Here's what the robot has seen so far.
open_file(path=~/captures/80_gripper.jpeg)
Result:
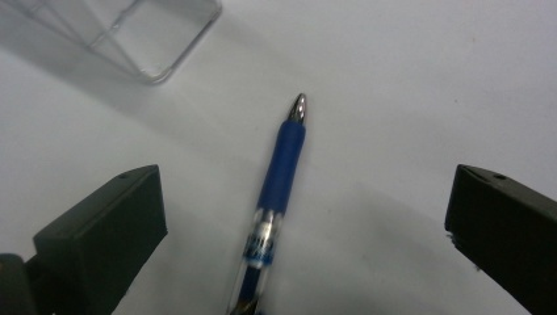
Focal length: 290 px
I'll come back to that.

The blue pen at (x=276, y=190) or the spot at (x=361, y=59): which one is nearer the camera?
the blue pen at (x=276, y=190)
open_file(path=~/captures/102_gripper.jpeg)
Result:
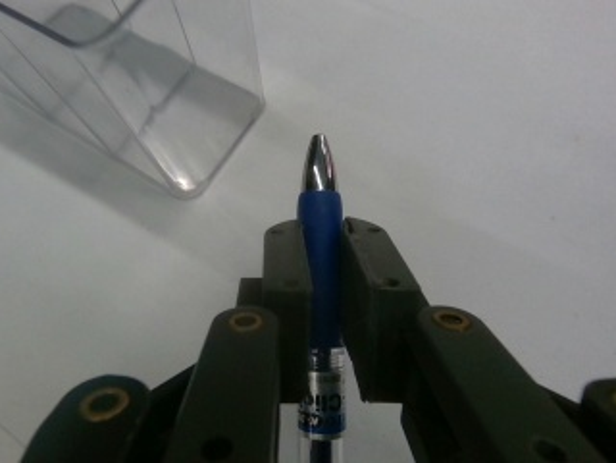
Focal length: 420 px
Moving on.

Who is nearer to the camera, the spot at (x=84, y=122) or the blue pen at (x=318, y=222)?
the blue pen at (x=318, y=222)
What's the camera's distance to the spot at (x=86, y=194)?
approx. 174 mm
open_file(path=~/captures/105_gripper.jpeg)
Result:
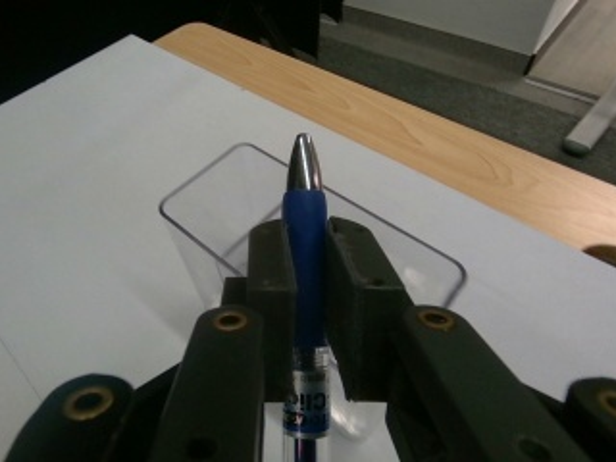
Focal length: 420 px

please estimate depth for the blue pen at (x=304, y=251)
approx. 97 mm
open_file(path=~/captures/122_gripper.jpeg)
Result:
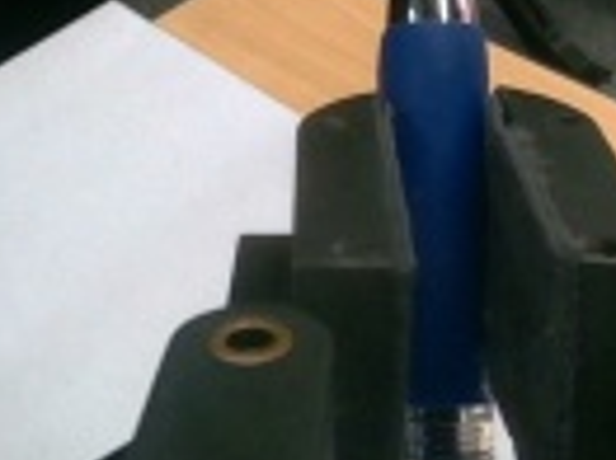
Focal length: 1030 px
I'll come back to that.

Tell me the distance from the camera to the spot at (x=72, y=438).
approx. 312 mm
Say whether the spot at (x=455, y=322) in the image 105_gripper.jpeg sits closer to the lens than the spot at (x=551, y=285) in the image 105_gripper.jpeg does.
yes
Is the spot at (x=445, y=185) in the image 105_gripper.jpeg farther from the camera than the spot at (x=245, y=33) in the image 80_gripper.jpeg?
yes
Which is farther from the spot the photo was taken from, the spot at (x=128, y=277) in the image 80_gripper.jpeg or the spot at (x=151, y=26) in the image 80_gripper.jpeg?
the spot at (x=151, y=26) in the image 80_gripper.jpeg
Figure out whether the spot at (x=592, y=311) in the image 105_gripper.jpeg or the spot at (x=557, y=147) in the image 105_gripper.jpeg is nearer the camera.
the spot at (x=592, y=311) in the image 105_gripper.jpeg
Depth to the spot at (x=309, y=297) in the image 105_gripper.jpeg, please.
approx. 95 mm
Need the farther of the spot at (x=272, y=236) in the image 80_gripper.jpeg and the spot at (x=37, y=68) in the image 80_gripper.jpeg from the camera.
the spot at (x=37, y=68) in the image 80_gripper.jpeg
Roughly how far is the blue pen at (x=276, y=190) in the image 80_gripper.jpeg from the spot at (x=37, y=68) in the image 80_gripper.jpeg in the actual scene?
approx. 134 mm
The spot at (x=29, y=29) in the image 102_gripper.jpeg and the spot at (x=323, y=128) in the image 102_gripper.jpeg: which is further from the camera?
the spot at (x=323, y=128) in the image 102_gripper.jpeg
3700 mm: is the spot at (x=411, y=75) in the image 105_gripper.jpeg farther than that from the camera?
no
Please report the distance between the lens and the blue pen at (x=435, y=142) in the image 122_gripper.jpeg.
approx. 98 mm
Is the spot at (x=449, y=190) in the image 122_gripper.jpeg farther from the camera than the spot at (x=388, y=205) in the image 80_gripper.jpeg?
no
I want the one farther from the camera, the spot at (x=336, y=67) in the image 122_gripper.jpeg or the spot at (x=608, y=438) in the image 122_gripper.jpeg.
the spot at (x=336, y=67) in the image 122_gripper.jpeg
